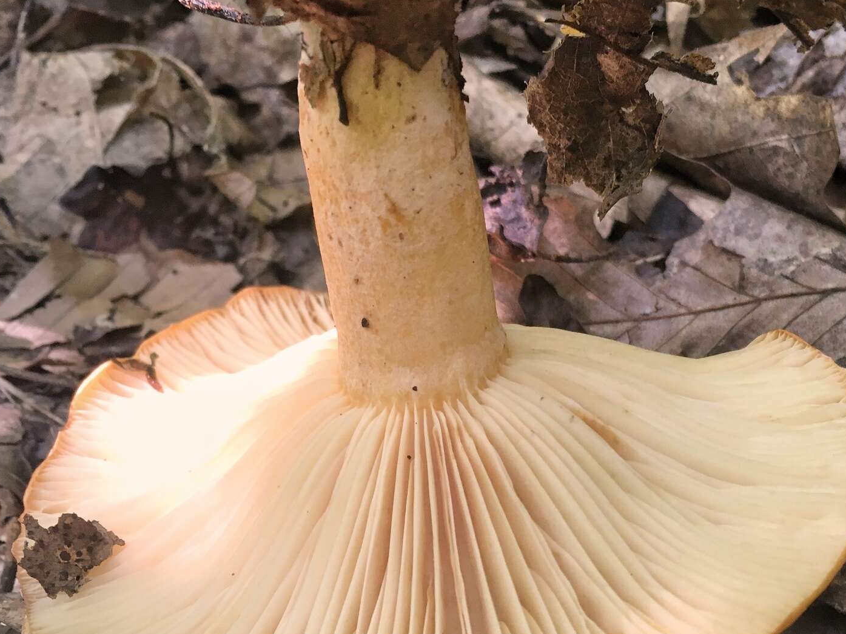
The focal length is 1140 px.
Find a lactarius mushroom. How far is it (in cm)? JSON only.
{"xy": [430, 497], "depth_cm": 13.6}
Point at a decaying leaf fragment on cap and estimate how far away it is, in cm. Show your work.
Pixel: (64, 551)
Edges: (19, 564), (123, 539)
Size in pixels = sqrt((123 - 19)**2 + (564 - 539)**2) = 107 px
Real size ~ 1.3 cm
Depth = focal length * real size / size in pixels = 1140 * 1.3 / 107 = 13.9 cm
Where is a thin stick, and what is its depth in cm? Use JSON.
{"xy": [228, 10], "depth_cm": 13.8}
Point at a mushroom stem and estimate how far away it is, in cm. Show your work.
Pixel: (396, 223)
Edges: (359, 44), (433, 397)
Size in pixels = sqrt((433 - 359)**2 + (397 - 44)**2) = 361 px
Real size ~ 4.2 cm
Depth = focal length * real size / size in pixels = 1140 * 4.2 / 361 = 13.3 cm
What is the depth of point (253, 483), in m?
0.142
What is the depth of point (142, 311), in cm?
22.7
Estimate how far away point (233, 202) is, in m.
0.248
